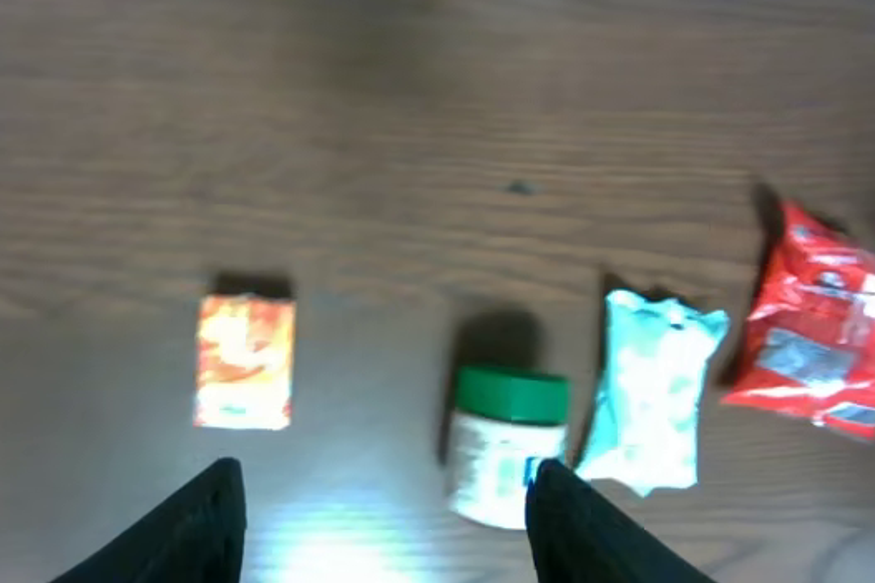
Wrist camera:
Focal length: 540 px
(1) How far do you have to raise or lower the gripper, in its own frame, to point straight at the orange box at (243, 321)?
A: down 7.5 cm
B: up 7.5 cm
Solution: A
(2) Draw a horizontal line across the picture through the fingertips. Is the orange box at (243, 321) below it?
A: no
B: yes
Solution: A
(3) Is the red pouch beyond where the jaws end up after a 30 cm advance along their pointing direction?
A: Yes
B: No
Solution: B
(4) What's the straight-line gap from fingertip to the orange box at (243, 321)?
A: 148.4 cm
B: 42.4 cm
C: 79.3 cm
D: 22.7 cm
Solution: D
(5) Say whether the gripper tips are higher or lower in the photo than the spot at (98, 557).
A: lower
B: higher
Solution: B
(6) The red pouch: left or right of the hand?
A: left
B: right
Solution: B
